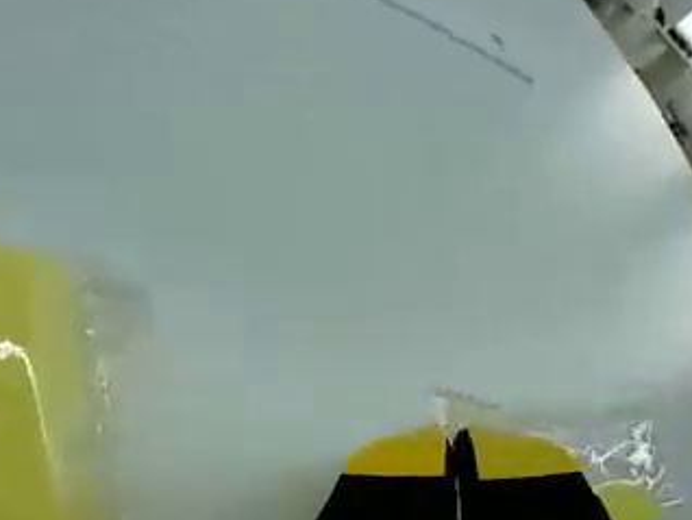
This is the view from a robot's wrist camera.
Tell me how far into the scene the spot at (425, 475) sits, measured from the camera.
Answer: 3.3 in.
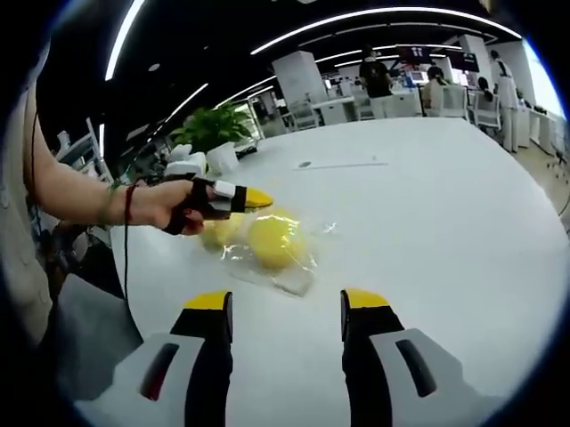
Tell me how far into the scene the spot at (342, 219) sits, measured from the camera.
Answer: 11.9 in.
